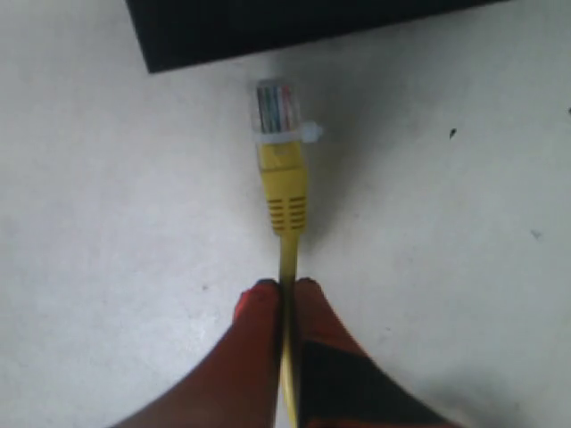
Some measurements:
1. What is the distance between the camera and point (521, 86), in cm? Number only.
11.7
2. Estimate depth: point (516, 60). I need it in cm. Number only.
11.4
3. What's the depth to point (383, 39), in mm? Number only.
111
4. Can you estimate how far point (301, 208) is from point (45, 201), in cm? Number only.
7.4
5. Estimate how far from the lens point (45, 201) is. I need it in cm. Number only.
12.7
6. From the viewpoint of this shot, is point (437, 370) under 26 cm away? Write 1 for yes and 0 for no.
1
